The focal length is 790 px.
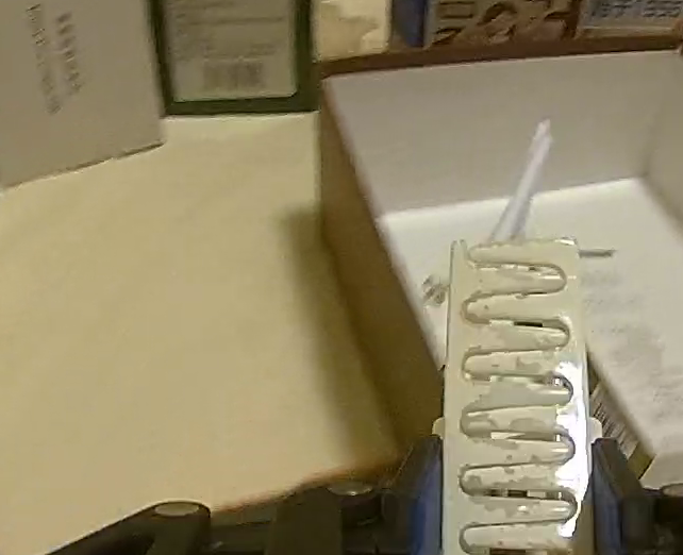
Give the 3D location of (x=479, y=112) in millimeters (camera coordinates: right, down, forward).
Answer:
(82, -101, 471)

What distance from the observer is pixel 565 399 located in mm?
141

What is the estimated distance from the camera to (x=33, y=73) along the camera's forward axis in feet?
1.637

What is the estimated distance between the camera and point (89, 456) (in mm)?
381

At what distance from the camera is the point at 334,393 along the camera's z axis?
40.9 cm

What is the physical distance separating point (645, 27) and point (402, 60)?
0.216 metres

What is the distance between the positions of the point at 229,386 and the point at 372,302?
0.318 feet

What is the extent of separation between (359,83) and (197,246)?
0.145 metres

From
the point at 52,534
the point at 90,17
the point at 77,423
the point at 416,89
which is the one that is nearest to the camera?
the point at 52,534

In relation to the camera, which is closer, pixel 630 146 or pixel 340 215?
pixel 340 215

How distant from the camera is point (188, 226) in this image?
0.509 meters

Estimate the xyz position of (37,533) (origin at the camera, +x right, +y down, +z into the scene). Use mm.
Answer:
(-150, 119, 347)

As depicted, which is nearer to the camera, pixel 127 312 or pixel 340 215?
pixel 340 215

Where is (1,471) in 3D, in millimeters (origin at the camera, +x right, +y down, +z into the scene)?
(-178, 97, 373)

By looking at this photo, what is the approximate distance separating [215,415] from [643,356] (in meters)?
0.216

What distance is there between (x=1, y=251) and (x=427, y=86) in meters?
0.295

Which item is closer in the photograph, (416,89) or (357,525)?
(357,525)

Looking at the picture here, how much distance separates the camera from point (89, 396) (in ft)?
1.341

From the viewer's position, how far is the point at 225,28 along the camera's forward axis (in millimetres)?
558

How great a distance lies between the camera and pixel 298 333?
44.0 centimetres

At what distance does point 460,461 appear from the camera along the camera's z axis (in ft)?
0.454

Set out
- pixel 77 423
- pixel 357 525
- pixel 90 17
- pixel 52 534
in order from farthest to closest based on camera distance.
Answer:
1. pixel 90 17
2. pixel 77 423
3. pixel 52 534
4. pixel 357 525

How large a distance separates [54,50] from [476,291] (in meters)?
0.436
